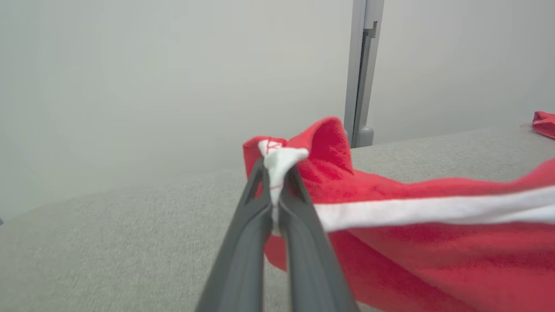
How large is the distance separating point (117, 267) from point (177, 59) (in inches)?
16.55

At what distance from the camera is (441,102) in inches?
26.99

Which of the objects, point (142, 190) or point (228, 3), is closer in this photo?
point (142, 190)

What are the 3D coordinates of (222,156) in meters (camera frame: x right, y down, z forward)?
(-0.142, 0.002, 0.675)

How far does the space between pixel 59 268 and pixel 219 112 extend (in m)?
0.420

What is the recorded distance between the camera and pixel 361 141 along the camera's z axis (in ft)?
2.319

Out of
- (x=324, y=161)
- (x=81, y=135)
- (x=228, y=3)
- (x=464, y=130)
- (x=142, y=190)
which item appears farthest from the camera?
(x=464, y=130)

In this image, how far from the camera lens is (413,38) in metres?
0.577

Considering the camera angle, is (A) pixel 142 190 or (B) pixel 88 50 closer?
(A) pixel 142 190

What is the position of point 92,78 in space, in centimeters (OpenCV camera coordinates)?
(-38.4, -16.0, 52.6)

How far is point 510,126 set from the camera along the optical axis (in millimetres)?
429

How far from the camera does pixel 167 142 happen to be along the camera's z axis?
2.068ft

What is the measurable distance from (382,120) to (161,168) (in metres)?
0.596

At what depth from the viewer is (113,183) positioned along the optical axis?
0.667 m

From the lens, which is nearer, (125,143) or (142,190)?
(142,190)

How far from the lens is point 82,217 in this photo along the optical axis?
32.5 cm

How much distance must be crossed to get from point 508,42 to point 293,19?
562mm

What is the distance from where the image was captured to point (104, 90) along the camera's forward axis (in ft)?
1.776

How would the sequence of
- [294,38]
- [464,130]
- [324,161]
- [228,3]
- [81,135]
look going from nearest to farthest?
[324,161]
[228,3]
[294,38]
[81,135]
[464,130]

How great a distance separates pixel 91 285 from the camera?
9.20 inches

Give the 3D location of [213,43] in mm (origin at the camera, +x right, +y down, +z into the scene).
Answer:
(-131, -232, 523)

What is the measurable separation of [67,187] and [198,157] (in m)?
0.348

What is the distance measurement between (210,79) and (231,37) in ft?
0.327
